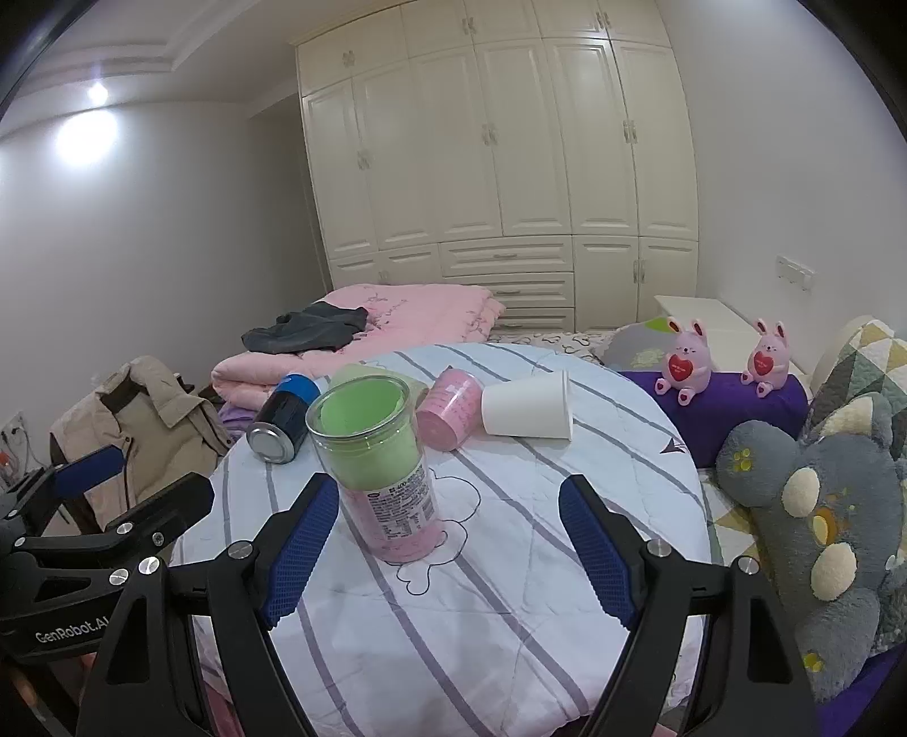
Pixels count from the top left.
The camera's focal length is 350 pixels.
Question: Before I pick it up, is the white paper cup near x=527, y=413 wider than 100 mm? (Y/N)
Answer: N

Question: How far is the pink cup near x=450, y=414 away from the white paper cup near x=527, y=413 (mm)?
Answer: ~74 mm

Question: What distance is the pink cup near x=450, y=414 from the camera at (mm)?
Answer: ~342 mm

